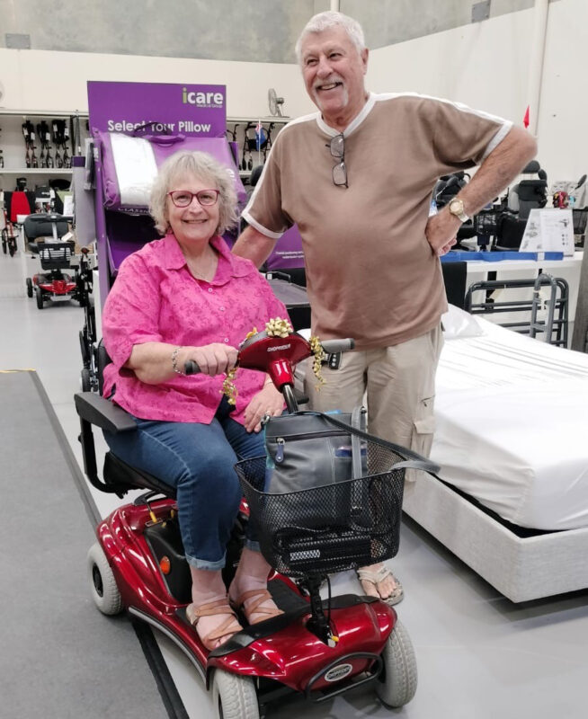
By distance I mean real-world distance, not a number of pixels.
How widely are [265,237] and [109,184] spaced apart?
1.33 m

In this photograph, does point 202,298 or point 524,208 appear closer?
point 202,298

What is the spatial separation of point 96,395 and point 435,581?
4.53 feet

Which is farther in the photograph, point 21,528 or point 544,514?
point 21,528

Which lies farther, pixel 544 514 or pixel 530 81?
pixel 530 81

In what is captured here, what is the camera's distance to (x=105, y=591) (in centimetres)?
229

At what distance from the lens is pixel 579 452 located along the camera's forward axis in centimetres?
237

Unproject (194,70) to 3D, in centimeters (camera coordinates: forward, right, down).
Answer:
(1288, -179, -520)

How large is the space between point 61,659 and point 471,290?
3.25 m

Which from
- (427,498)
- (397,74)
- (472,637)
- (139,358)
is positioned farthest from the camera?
(397,74)

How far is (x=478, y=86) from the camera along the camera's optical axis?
29.9ft

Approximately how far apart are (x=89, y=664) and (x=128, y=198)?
215cm

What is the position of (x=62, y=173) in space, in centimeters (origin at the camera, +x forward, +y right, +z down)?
(1245, -403, -324)

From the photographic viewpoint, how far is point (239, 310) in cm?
214

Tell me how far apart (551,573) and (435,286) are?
1.00 metres

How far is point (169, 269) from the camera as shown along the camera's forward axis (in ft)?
6.85

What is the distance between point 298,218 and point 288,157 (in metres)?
0.20

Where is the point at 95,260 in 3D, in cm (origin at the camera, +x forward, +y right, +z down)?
(525, -145, -73)

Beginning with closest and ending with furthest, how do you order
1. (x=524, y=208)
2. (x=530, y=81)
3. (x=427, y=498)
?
(x=427, y=498)
(x=524, y=208)
(x=530, y=81)

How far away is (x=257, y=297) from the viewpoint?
221 cm

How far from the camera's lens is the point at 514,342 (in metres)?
3.96

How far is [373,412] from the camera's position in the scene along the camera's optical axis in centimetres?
242

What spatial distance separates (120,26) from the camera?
12414 mm
